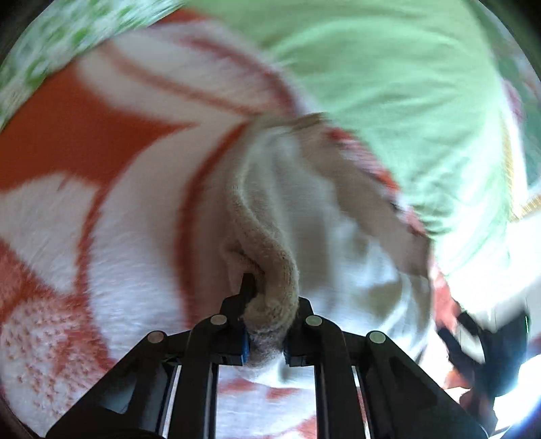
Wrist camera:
Q: Estimate how far from the lens pixel (347, 187) is. I need it in inches. Answer in JSON.
A: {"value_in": 10.1}
Q: Quick one: depth of pixel (183, 144) in inches? Answer in JSON.
A: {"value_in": 7.1}
Q: Which of pixel (109, 336) or pixel (359, 273) is the shorter distance from the camera? Answer in JSON.
A: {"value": "pixel (109, 336)"}
Q: Please report the distance between the lens and pixel (369, 338). I need it in inches. Answer in JSON.
A: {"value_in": 2.5}
